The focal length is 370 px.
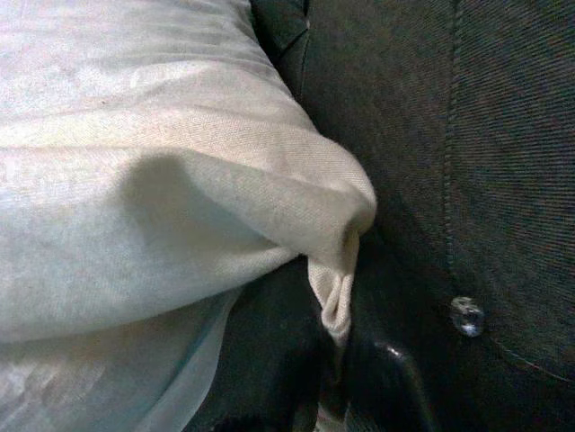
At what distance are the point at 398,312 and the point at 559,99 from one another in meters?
0.086

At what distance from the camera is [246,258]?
0.219ft

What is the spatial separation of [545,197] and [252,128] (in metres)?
0.091

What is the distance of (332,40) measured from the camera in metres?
0.228

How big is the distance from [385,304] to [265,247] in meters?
0.023

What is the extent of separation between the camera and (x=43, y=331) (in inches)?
2.51

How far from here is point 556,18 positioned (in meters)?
0.102

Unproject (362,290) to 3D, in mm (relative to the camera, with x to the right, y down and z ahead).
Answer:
(13, 13, 64)

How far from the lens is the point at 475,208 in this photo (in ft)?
0.450

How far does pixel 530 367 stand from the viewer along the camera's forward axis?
12.7cm

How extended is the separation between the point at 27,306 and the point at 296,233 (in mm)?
46

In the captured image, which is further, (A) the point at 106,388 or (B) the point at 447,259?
(B) the point at 447,259

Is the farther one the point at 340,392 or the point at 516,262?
the point at 516,262

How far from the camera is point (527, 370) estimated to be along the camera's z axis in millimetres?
128

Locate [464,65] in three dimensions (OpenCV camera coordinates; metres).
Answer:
(0.065, -0.053, 0.134)

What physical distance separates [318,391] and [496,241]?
9.7 cm

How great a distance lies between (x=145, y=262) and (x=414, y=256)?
14.0cm

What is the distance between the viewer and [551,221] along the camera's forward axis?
111 millimetres

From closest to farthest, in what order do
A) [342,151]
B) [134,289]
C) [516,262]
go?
[134,289]
[342,151]
[516,262]

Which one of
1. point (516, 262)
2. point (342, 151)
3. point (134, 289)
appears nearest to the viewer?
point (134, 289)

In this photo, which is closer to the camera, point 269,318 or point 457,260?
point 269,318

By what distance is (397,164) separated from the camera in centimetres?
17.8

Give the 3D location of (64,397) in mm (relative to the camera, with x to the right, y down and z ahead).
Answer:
(-44, 36, 73)
